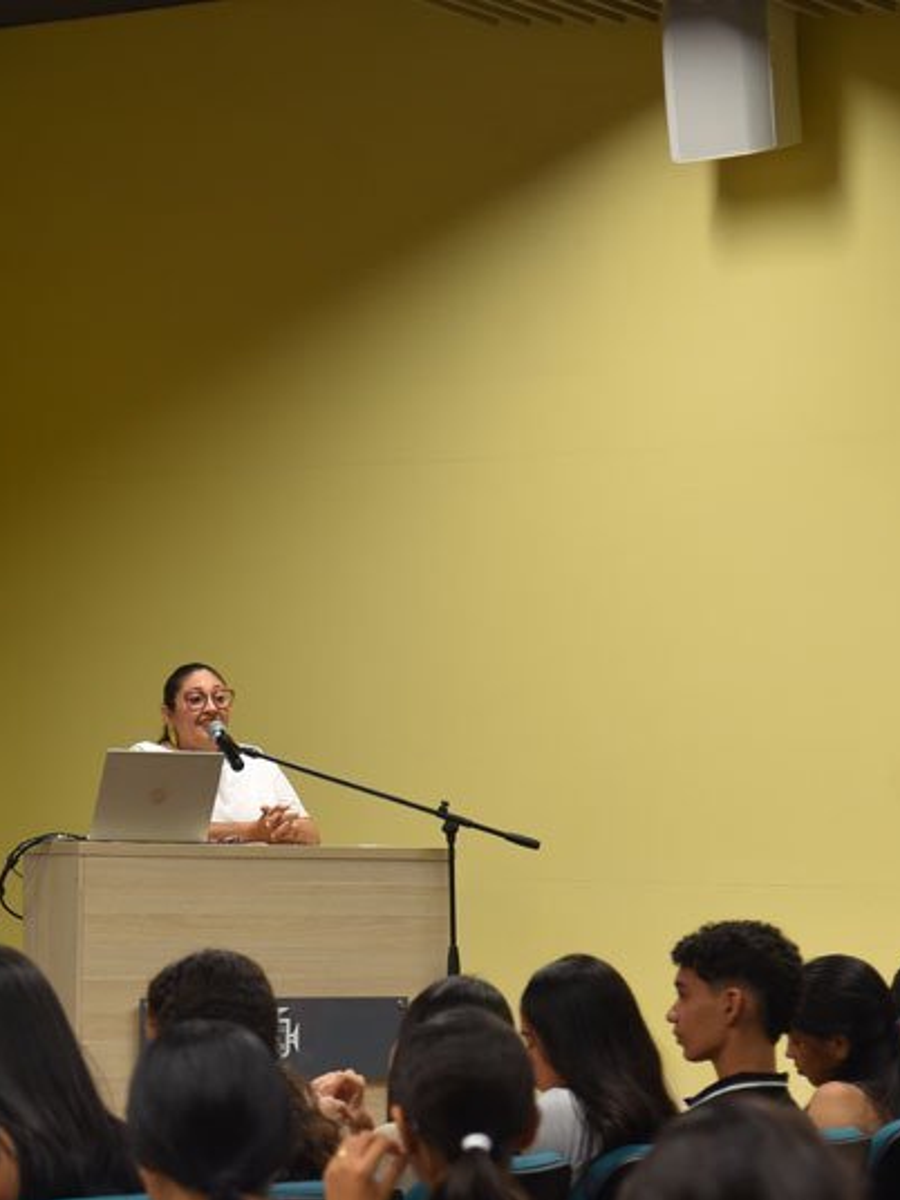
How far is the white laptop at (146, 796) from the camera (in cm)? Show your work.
Endpoints: (95, 796), (216, 796)
Real size ≈ 29.3 cm
Size in pixels = 216 − 95 = 121 px
Focal length ≈ 2490 px
Distance = focal length × real size / size in pixels = 2490 × 29.3 / 121 = 603.0 cm
